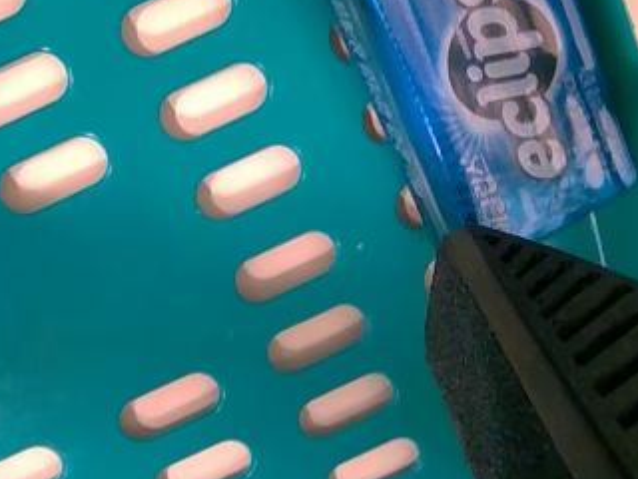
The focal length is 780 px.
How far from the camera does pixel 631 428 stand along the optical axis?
0.081 meters

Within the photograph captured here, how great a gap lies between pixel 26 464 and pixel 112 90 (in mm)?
84

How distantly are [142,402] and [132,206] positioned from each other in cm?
4.4

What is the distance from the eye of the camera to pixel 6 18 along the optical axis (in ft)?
0.464

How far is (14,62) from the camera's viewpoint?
14.4 cm

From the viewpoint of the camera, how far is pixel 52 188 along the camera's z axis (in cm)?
15.2

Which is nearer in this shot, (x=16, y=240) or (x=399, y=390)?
(x=16, y=240)

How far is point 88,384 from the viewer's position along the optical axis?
0.543 ft

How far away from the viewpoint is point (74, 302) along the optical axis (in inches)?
6.29

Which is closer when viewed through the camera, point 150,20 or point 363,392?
point 150,20

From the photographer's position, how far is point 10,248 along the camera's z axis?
15.3 centimetres

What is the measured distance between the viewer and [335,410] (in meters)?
0.183

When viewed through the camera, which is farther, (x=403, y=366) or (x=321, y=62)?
(x=403, y=366)

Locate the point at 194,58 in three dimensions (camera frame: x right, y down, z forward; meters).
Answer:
(-0.025, -0.036, 0.153)

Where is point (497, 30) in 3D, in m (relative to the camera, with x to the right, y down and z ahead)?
(0.032, -0.038, 0.146)

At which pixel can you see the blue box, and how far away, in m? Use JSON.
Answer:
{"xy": [471, 40], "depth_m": 0.145}

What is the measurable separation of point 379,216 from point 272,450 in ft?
0.193

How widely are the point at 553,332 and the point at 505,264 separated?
0.053 feet
